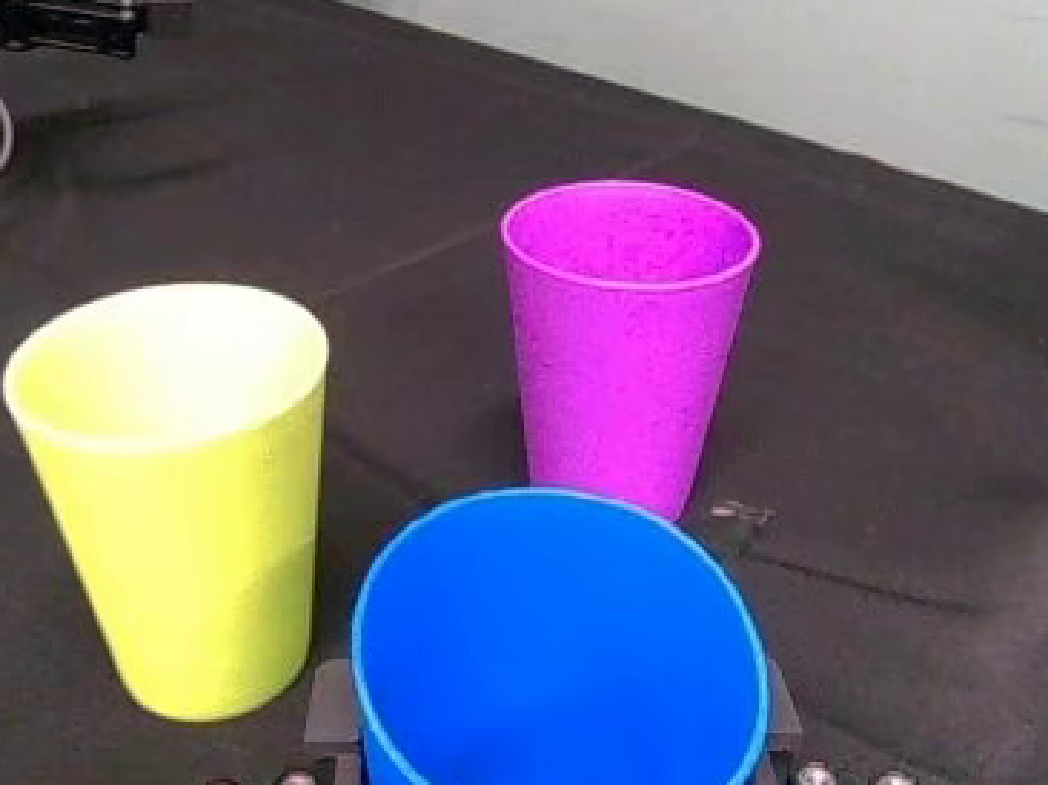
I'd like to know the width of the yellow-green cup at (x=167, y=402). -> 5.3 centimetres, roughly.
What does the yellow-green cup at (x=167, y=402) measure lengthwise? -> Roughly 9.3 centimetres at its longest.
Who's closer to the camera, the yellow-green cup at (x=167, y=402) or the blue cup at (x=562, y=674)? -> The blue cup is nearer.
